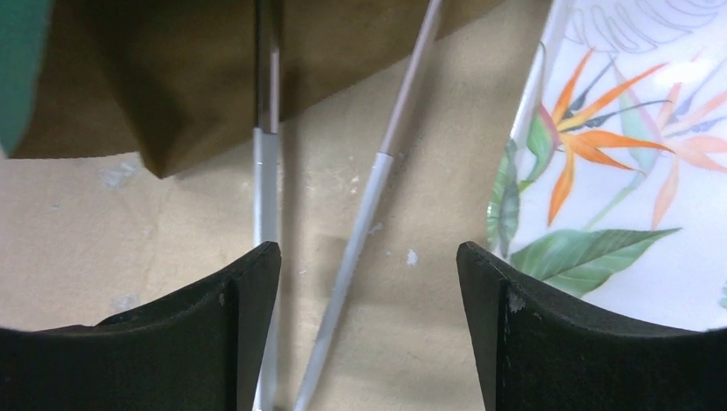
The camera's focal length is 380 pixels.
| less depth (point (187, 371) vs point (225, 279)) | Point (187, 371). |
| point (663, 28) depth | 152 mm. |
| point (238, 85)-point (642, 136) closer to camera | Point (642, 136). |
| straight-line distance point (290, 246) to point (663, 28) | 189 mm. |
